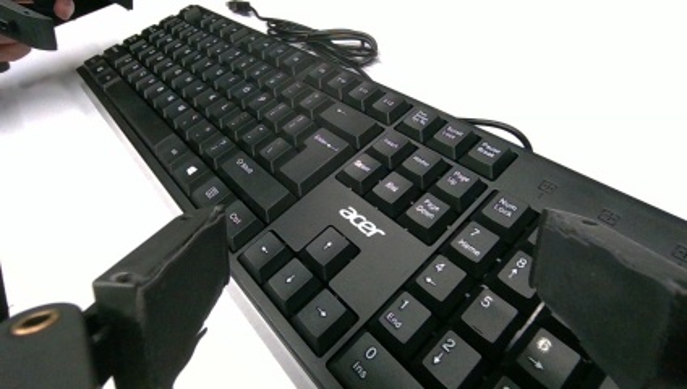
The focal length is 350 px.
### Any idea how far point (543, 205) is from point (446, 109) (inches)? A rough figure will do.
A straight line from point (543, 205) to point (446, 109) would be 4 in long.

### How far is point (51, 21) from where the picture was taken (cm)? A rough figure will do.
The estimated depth of point (51, 21) from the camera is 23 cm.

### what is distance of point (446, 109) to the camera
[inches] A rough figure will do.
The camera is separated from point (446, 109) by 8 in.

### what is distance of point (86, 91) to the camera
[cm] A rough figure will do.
The camera is separated from point (86, 91) by 31 cm.

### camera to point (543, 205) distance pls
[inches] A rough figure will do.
The z-distance from the camera to point (543, 205) is 5 in.

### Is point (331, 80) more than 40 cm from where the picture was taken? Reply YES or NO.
NO

